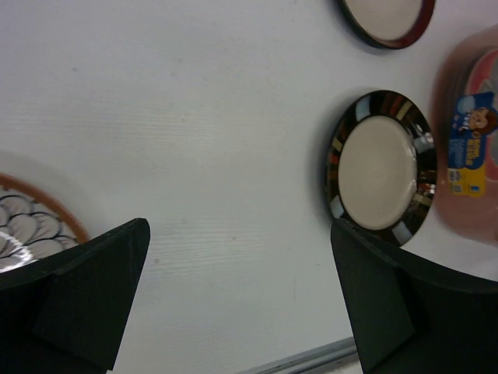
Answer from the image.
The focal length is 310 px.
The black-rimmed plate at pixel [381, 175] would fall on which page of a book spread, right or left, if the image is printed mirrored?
left
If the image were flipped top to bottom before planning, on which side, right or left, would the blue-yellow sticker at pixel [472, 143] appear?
right
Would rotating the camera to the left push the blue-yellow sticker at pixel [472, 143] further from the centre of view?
yes
